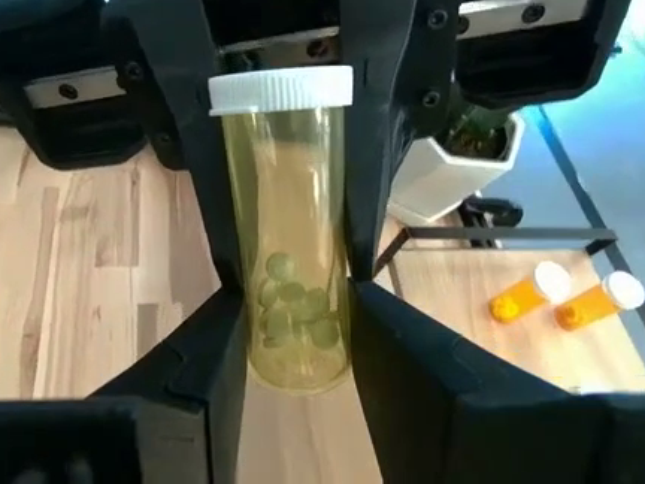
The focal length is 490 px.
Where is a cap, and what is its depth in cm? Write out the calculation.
Pixel: (553, 277)
Opposite edges: (537, 265), (568, 296)
Span in the image = sqrt((568 - 537)^2 + (296 - 265)^2) = 44 px
True span ≈ 2.9 cm
Distance = focal length * true span / span in the image = 490 * 2.9 / 44 = 32.3 cm
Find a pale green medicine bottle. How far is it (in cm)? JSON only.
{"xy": [278, 105], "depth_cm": 8.9}
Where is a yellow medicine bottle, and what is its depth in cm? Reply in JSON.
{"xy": [615, 296], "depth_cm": 34.5}
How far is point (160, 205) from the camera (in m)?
0.546
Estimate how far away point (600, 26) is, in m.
0.145
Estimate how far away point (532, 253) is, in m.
0.428
